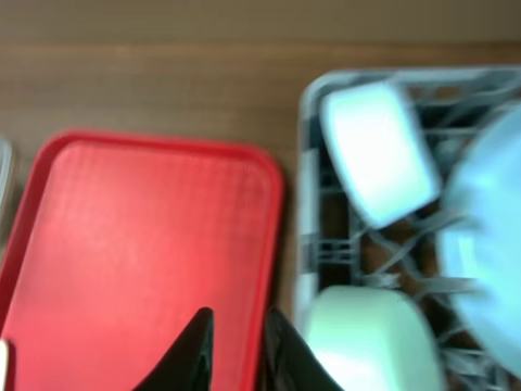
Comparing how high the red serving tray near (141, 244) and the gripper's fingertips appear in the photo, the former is higher.
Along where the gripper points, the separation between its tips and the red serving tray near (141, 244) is 257 millimeters.
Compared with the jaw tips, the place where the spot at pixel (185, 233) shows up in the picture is higher.
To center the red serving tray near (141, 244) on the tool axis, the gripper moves 108 millimeters left and 140 millimeters down.
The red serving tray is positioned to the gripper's left.
